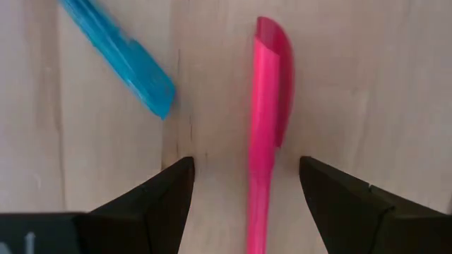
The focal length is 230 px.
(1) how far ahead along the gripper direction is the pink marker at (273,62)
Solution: 0.5 cm
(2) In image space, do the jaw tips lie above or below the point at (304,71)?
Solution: below
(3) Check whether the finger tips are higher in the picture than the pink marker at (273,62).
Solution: no
